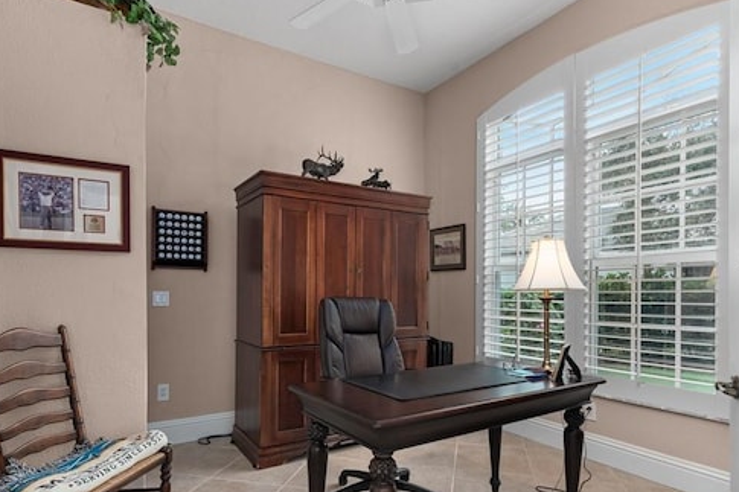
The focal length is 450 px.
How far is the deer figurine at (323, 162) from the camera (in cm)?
338.3
